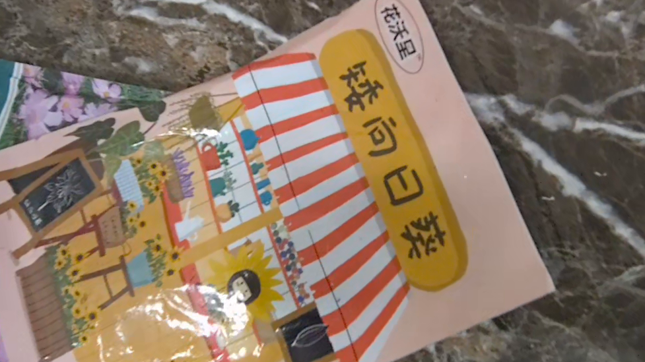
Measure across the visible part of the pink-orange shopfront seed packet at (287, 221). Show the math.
Real size ≈ 17.7 cm
Endpoints: (4, 337), (486, 141)
Apparent size = √((486 - 4)² + (337 - 141)²) = 520 px
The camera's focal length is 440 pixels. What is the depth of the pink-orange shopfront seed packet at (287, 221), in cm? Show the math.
Distance = focal length × real size / apparent size = 440 × 17.7 / 520 = 15.0 cm
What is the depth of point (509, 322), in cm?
15.0
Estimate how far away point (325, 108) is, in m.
0.16
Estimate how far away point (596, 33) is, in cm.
16.3
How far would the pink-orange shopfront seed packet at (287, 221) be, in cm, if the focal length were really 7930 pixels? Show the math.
Distance = focal length × real size / apparent size = 7930 × 17.7 / 520 = 269.9 cm
